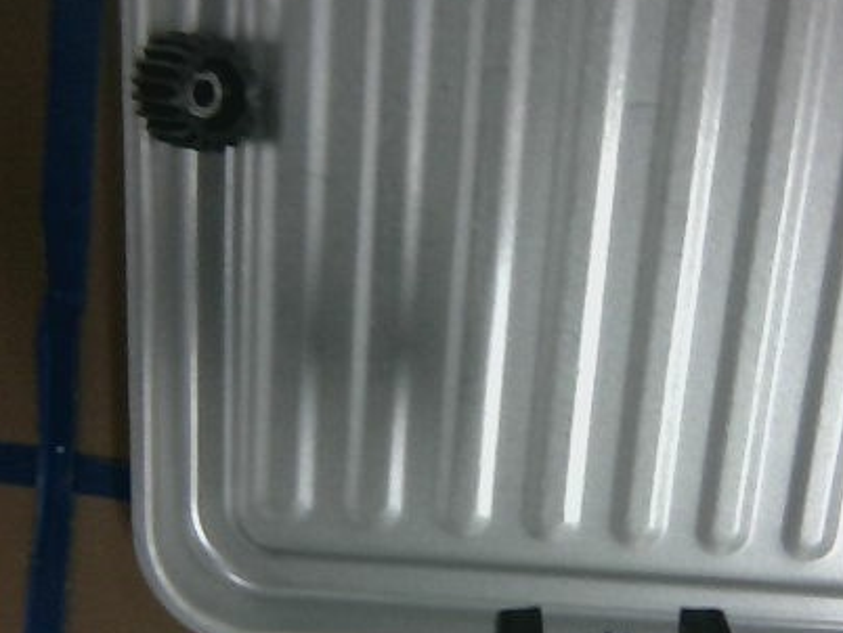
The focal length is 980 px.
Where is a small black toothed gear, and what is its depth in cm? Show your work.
Location: (191, 78)
Edge pixels: (133, 91), (254, 91)
Size in the image = 254 − 133 = 121 px
Real size ≈ 2.2 cm
Distance from the camera = focal length × real size / size in the image = 980 × 2.2 / 121 = 17.8 cm
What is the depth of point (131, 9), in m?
0.19
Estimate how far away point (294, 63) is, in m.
0.20
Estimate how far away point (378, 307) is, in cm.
21.2
